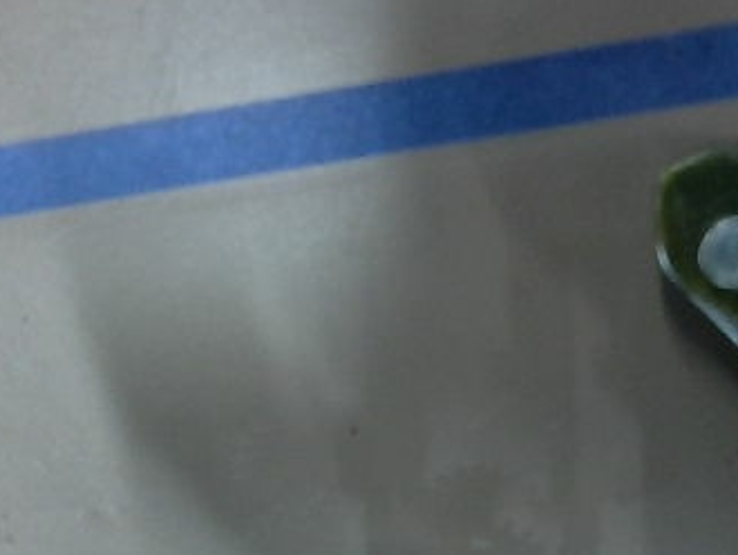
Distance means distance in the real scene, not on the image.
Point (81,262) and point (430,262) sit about 5 cm from each other.
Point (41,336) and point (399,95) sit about 6 cm from each other.
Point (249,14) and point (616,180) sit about 6 cm from each other.
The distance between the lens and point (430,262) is 15 cm.
